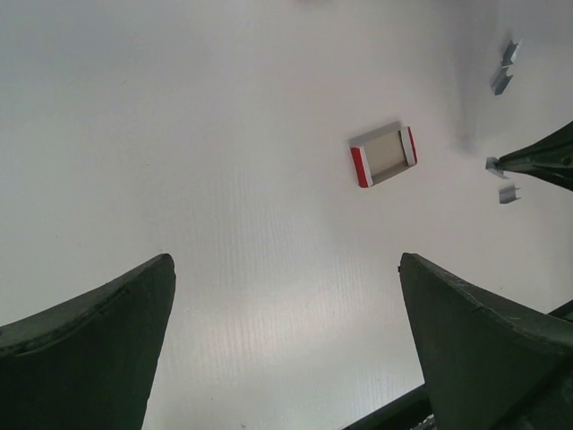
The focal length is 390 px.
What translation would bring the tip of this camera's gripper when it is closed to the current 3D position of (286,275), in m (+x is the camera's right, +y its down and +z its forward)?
(0.000, 0.031, 0.168)

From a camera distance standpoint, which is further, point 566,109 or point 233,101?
point 566,109

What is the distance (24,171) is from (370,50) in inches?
11.10

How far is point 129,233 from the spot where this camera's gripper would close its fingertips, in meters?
0.15

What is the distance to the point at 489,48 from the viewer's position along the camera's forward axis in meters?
0.43

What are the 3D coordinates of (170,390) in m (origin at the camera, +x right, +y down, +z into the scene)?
(-0.083, 0.126, 0.276)

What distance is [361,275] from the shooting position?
357 millimetres

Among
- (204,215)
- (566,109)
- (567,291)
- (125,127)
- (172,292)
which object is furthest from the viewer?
(567,291)

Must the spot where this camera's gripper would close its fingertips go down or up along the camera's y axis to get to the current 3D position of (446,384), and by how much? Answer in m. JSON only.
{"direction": "down", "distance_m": 0.029}

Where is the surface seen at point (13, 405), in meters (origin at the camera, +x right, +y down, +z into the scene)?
(-0.045, 0.031, 0.063)

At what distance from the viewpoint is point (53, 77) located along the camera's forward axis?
0.23 meters

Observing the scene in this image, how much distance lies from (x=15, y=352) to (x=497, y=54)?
51.1 centimetres

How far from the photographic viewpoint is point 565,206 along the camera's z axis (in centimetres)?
53.8

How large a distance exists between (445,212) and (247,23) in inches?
10.73

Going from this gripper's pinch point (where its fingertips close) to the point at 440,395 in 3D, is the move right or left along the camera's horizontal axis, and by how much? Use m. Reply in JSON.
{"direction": "right", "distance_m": 0.045}

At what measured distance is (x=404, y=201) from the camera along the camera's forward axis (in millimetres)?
378

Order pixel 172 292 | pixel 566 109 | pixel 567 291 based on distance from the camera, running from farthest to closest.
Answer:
1. pixel 567 291
2. pixel 566 109
3. pixel 172 292

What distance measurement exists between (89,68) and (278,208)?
0.16 meters

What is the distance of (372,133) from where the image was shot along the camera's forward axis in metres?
0.35

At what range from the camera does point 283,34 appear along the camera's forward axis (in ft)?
0.98

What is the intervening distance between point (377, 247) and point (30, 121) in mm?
286

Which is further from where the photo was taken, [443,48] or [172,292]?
[443,48]

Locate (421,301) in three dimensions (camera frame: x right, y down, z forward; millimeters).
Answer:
(44, 28, 126)

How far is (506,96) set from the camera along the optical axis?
44.8 cm

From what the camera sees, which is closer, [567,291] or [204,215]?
[204,215]

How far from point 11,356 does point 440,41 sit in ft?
1.41

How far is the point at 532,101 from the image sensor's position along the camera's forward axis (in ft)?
1.56
